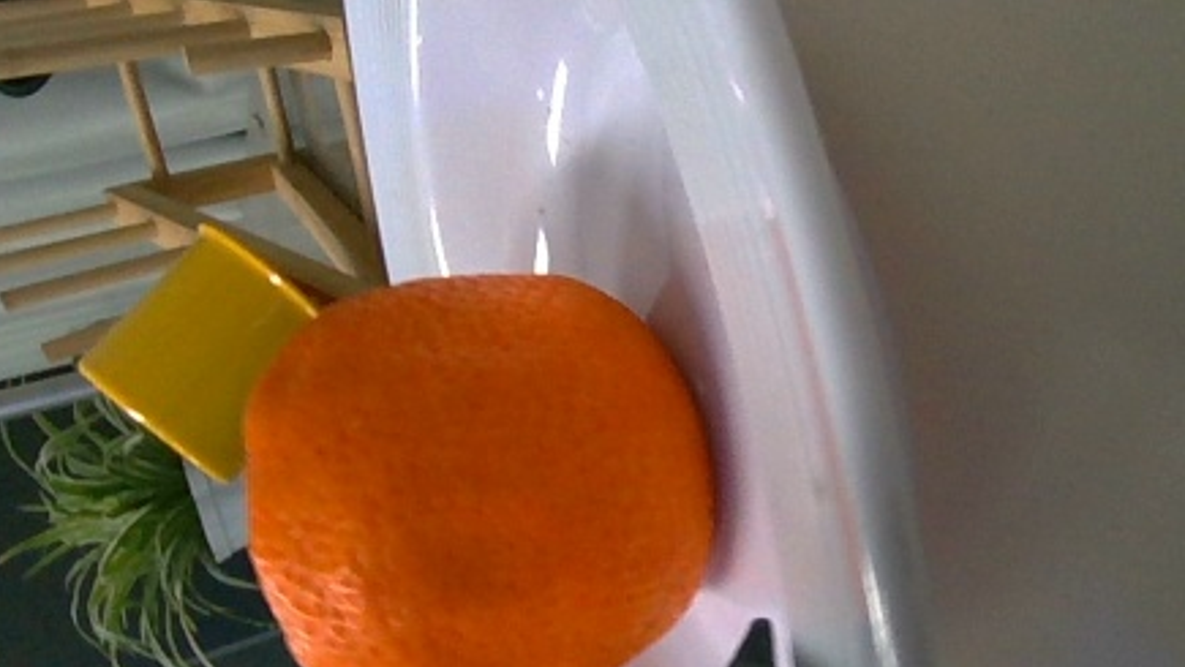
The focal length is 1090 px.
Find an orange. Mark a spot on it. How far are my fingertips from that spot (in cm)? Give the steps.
Where the fingertips would meet: pixel (792, 646), depth ≈ 10.0 cm
Orange: pixel (478, 464), depth ≈ 14.2 cm
Forward = object depth - fingertip depth = 14.2 - 10.0 = 4.2 cm
Right of the fingertips ≈ -3.8 cm
Down from the fingertips ≈ -1.4 cm
Distance = sqrt(forward^2 + right^2 + down^2) = sqrt(4.2^2 + (-3.8)^2 + (-1.4)^2) = 5.8 cm
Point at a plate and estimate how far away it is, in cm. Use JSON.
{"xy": [587, 104], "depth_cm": 17.0}
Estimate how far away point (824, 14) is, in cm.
12.3
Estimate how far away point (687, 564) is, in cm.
15.8
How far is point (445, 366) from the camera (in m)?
0.146
